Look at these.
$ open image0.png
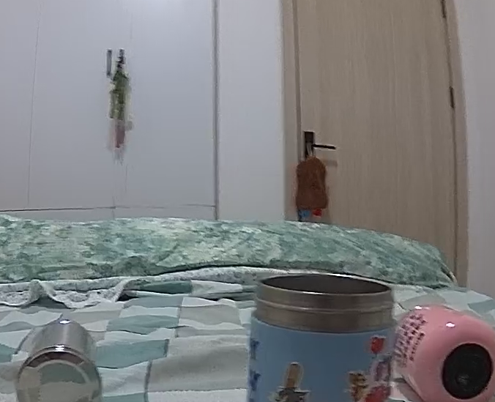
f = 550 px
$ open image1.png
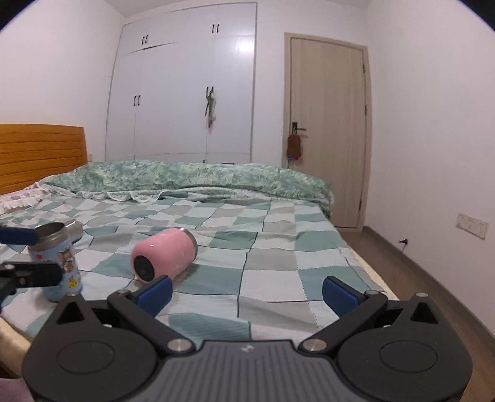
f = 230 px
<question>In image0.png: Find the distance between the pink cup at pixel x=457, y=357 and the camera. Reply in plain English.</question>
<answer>I'd estimate 39.4cm.</answer>
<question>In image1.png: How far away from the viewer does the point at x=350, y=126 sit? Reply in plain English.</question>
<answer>I'd estimate 202.2cm.</answer>
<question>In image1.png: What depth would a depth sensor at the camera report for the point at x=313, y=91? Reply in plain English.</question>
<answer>It's roughly 196.5cm from the lens.</answer>
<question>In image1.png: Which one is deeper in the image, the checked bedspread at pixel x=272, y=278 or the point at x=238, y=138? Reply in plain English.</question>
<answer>The point at x=238, y=138, it's more distant.</answer>
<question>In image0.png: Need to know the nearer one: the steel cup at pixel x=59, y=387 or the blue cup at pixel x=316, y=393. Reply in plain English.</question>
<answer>The blue cup.</answer>
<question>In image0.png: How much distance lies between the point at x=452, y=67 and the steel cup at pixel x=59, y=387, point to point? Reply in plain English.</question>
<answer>Close to 268.3cm.</answer>
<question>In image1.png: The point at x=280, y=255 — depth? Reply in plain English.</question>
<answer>Close to 47.0cm.</answer>
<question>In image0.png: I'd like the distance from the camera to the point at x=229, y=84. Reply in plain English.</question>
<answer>About 241.5cm.</answer>
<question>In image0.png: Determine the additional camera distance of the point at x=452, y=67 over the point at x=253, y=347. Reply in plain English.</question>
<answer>Roughly 233.0cm farther from the camera.</answer>
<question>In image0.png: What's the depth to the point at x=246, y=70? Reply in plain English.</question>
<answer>243.2cm or so.</answer>
